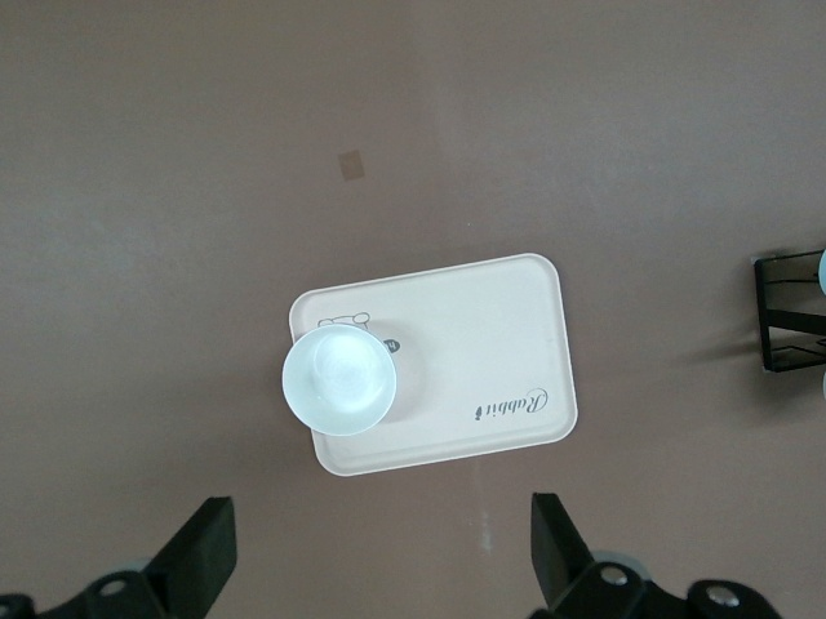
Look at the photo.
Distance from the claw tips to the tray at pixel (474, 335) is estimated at 16 inches.
